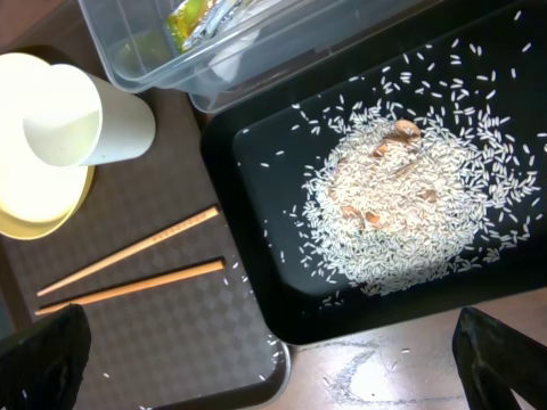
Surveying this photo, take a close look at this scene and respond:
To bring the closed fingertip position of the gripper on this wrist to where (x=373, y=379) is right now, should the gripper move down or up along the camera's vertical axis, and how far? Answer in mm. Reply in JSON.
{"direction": "down", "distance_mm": 110}

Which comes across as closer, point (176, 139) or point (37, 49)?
point (176, 139)

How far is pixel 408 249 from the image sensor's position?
0.928 feet

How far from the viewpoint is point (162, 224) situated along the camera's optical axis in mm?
346

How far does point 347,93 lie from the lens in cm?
28.5

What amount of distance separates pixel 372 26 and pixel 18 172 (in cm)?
37.6

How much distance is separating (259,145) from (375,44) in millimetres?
116

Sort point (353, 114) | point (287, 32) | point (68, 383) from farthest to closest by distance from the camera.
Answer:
point (353, 114) → point (287, 32) → point (68, 383)

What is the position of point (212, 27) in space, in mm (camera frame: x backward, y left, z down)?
(-283, 47, -137)

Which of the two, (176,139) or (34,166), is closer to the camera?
(176,139)

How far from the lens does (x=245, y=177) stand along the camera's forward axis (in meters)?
0.316

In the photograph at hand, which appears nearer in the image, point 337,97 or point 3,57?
point 337,97

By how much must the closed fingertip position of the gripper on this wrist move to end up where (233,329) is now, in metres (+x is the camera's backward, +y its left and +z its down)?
(-0.240, 0.035, 0.079)

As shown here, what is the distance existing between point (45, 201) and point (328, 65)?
1.036 feet

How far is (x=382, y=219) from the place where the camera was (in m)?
0.286

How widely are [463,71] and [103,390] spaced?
17.62 inches

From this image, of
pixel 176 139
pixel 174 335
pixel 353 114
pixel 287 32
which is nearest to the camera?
pixel 287 32

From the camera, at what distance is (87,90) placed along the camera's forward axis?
27.2cm

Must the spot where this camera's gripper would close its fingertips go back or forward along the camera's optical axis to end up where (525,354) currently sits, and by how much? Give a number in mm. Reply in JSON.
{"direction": "back", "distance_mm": 23}

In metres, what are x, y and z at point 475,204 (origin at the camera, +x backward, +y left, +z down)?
(-0.266, -0.145, 0.000)

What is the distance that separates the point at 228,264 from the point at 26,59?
0.280 meters

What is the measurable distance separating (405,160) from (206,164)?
0.500 ft

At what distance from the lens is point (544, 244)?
25.7 centimetres

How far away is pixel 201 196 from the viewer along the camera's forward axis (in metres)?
0.331

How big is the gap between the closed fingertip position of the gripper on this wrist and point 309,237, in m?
0.213

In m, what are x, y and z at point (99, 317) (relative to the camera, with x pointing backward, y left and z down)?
(-0.379, 0.180, 0.116)

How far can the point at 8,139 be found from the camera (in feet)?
1.266
